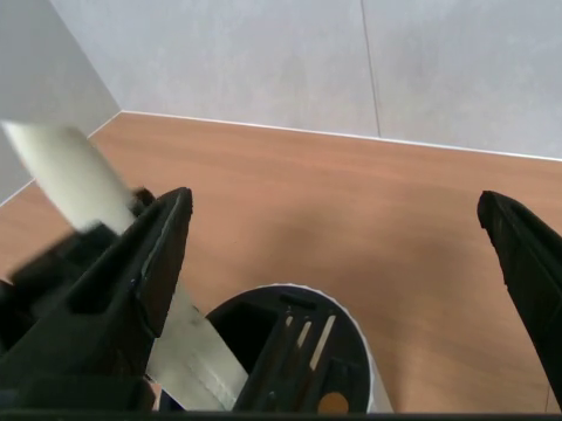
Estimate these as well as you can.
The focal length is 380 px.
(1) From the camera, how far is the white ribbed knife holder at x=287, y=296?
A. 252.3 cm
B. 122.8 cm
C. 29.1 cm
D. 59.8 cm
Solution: C.
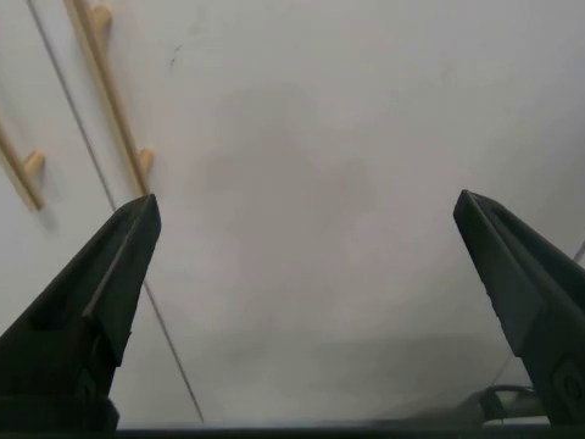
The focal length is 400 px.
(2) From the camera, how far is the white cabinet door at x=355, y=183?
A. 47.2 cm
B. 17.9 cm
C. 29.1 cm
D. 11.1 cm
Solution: C.
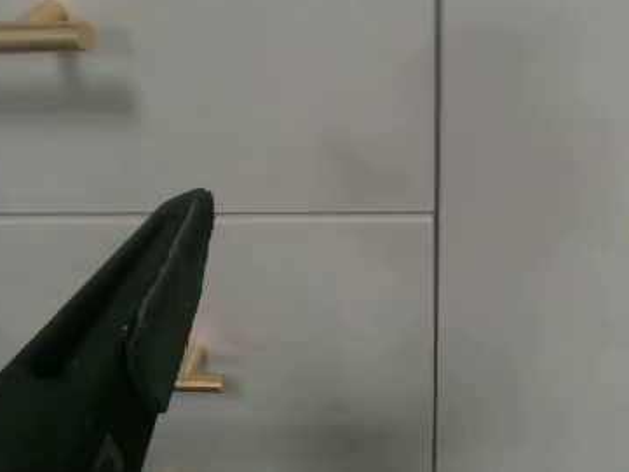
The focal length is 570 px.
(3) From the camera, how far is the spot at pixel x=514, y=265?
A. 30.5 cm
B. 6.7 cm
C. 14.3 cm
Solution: A.
